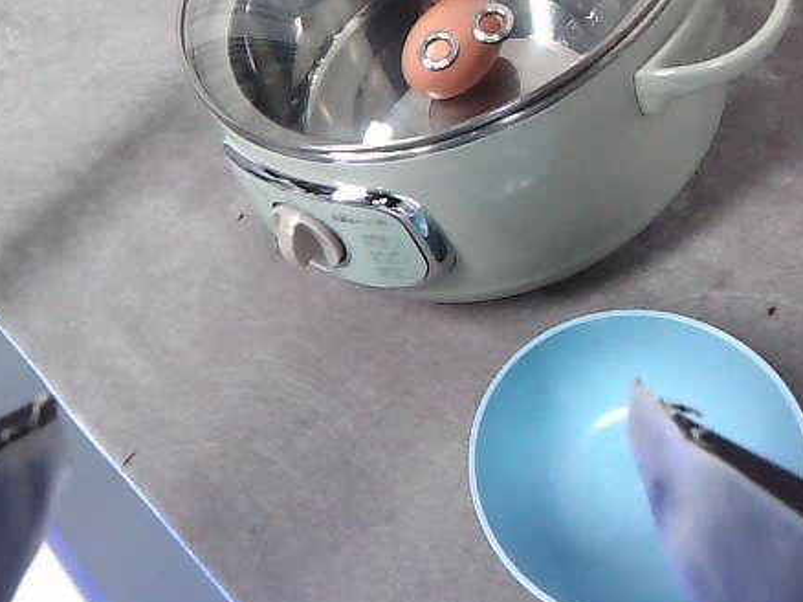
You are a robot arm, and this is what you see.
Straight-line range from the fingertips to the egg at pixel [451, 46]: 236 mm.
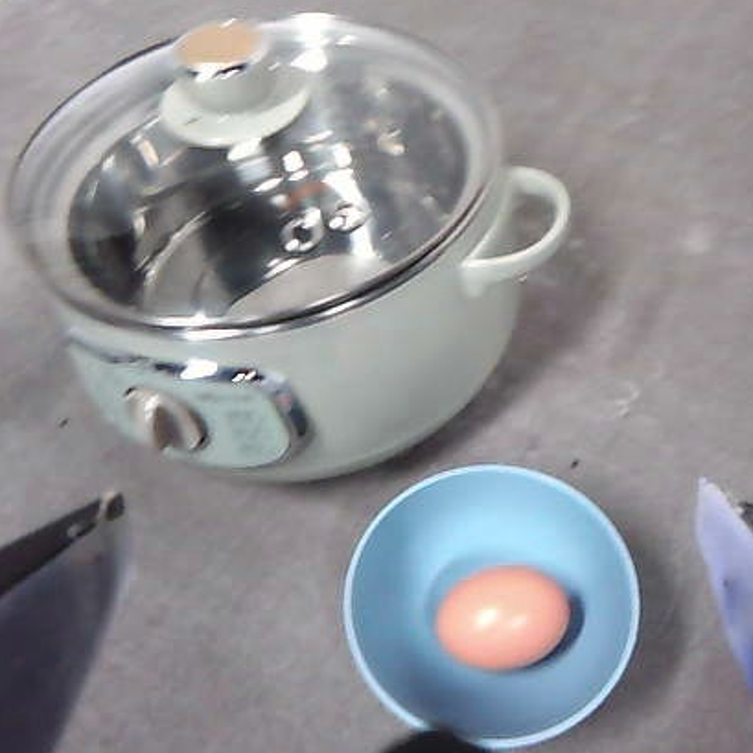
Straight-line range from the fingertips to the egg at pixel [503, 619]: 239 mm.
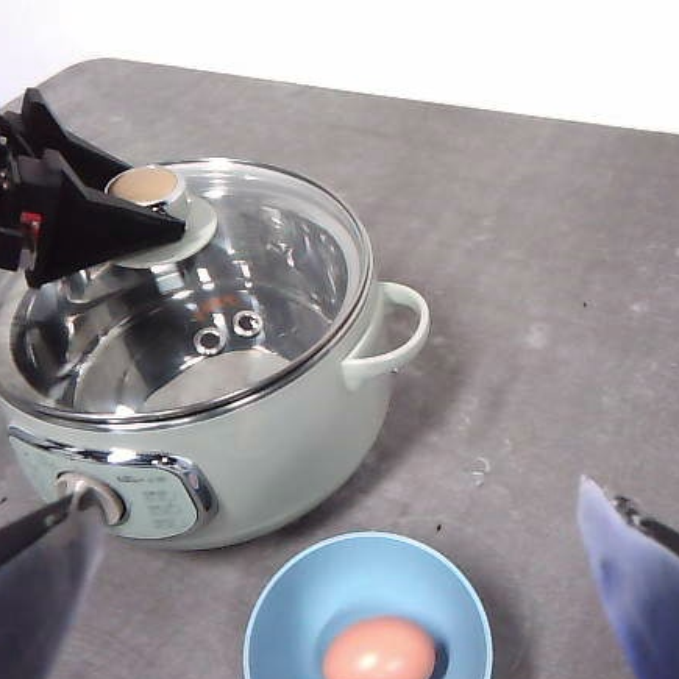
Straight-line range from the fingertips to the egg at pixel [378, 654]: 252 mm.
